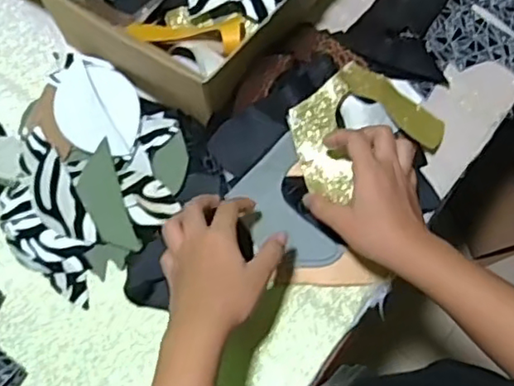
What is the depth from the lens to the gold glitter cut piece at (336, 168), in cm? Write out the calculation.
Edges: (286, 177), (397, 88)
Real size across the line of sight ≈ 13.8 cm
Size in the image = √((397 − 286)² + (177 − 88)²) = 142 px
Focal length ≈ 610 px
Depth = focal length × real size / size in the image = 610 × 13.8 / 142 = 59.3 cm
